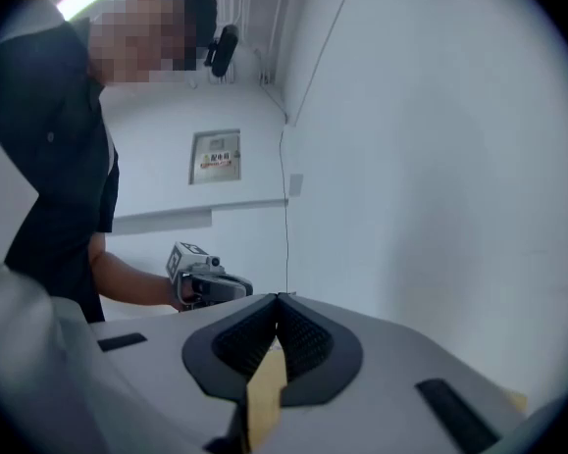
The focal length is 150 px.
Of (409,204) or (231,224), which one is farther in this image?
(231,224)

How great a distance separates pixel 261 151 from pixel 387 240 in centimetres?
121.4

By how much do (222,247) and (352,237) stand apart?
3.203ft

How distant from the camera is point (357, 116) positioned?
0.469 meters

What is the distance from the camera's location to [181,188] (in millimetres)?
1099

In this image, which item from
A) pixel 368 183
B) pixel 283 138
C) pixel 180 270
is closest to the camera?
pixel 180 270

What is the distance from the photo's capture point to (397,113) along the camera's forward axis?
0.307 meters

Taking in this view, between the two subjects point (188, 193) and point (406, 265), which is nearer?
point (406, 265)

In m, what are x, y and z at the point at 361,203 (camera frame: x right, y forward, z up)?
(0.309, 0.551, 0.093)

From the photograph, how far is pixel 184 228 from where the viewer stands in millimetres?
1182

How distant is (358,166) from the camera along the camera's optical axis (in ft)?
1.747

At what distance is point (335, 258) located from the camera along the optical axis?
2.552 feet

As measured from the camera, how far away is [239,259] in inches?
46.16

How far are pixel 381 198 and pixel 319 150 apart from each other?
0.531 meters

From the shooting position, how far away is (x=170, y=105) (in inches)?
44.71

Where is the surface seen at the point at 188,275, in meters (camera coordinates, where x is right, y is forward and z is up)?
(-0.166, 0.227, -0.085)

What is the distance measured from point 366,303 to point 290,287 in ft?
2.473

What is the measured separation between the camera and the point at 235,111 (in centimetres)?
125.6

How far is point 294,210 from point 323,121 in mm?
709

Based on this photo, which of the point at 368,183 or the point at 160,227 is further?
the point at 160,227

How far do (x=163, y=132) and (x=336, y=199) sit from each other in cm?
175.5

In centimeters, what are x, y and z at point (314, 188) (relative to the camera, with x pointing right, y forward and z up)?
(20.0, 94.5, 25.0)

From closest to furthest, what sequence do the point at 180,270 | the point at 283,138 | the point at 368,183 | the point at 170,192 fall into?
the point at 180,270, the point at 368,183, the point at 170,192, the point at 283,138
